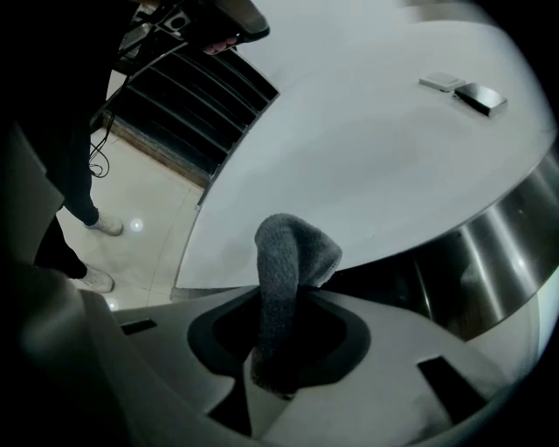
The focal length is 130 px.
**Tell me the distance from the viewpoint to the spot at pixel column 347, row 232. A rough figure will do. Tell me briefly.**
Depth: 0.17 metres.

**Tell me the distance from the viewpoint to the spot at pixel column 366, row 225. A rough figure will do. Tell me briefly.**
Depth: 0.16 metres.

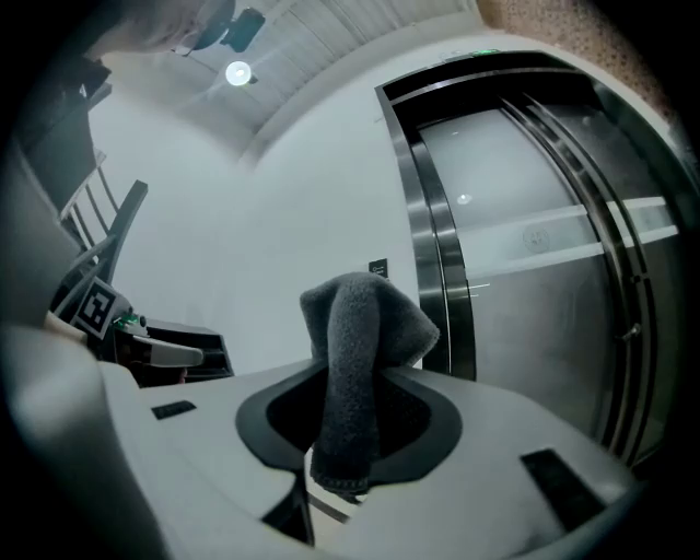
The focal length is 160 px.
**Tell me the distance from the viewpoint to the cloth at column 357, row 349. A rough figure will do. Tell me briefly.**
Depth: 0.09 metres.

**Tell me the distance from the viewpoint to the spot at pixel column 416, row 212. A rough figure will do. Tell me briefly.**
Depth: 0.58 metres.

